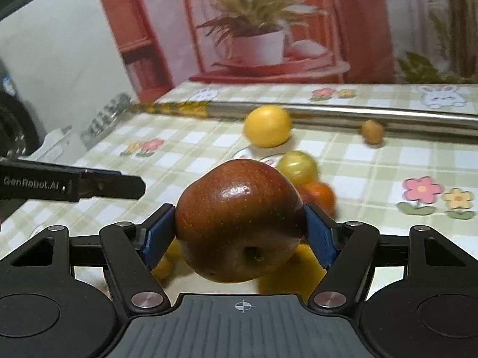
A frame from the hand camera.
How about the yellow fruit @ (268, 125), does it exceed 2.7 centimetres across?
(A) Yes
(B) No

A

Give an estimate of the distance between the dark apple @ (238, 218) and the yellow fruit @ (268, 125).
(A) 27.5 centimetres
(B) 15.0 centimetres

A

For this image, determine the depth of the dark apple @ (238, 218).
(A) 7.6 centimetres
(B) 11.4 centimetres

B

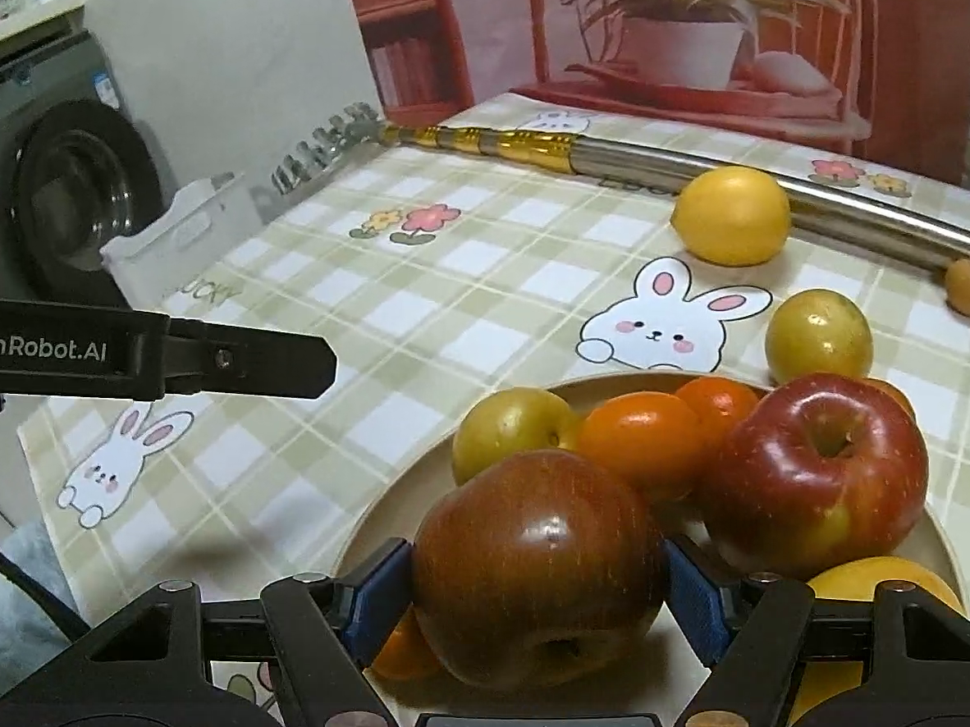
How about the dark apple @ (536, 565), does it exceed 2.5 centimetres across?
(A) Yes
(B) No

A

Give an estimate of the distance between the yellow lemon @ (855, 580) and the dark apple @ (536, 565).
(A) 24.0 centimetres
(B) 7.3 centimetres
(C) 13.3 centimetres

B

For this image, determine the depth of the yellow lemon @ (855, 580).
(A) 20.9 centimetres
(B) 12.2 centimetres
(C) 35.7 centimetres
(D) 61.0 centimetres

B

